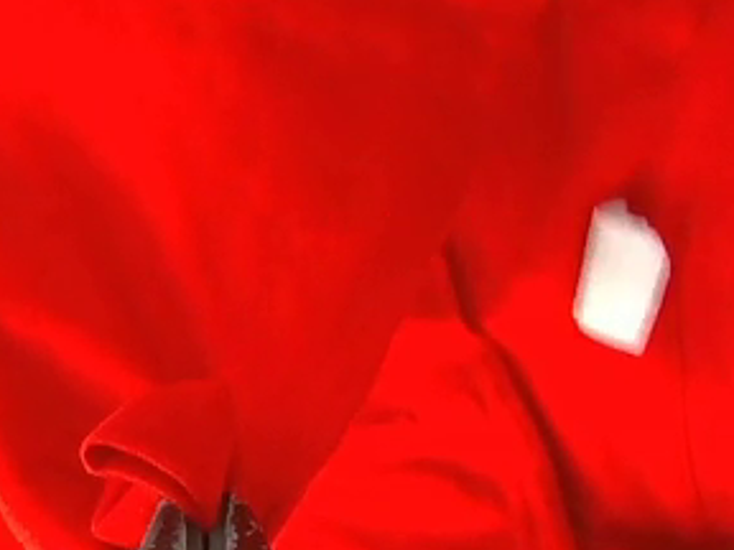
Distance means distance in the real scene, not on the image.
Euclidean distance pixel 414,317 to pixel 442,189: 34 mm
camera depth of the label: 240 mm
